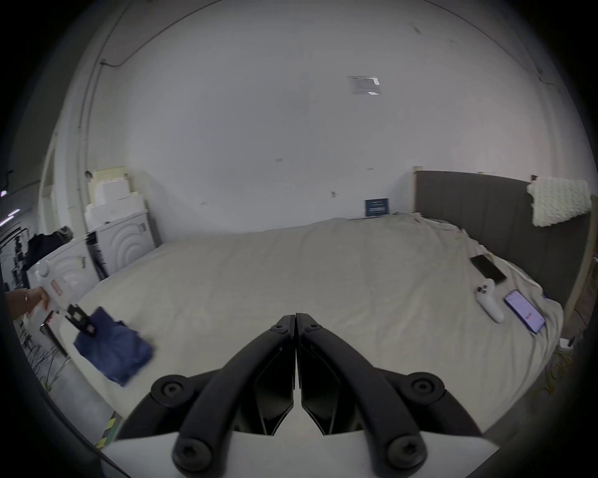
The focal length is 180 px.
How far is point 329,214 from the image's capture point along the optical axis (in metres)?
1.214

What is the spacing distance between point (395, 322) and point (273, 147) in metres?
1.171

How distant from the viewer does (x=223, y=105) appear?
98.2 centimetres

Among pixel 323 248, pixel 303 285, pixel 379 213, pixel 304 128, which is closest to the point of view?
pixel 303 285

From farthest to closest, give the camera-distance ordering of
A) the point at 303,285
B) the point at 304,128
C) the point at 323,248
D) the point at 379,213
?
1. the point at 379,213
2. the point at 304,128
3. the point at 323,248
4. the point at 303,285

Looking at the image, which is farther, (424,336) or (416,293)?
(416,293)

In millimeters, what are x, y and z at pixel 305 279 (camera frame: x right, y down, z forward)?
(20, 127, 549)

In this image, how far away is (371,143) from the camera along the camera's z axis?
1.027 m

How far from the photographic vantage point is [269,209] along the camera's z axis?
1.229 meters

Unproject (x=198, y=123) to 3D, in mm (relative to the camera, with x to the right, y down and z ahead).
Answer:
(-782, -900, 1029)

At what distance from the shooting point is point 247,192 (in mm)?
1199

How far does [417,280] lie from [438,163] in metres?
1.173

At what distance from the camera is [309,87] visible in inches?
36.08

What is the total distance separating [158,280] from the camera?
62.6cm

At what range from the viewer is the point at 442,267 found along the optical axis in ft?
1.452

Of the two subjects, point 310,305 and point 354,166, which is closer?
point 310,305

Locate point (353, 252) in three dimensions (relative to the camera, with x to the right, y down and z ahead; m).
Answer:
(0.210, 0.052, 0.672)

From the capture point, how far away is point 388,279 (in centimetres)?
47.1

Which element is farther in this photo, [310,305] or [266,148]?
[266,148]

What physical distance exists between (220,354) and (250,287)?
0.828 ft

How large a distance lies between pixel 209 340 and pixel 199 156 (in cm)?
129.7

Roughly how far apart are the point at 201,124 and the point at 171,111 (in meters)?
0.399

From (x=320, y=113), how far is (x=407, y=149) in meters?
0.660
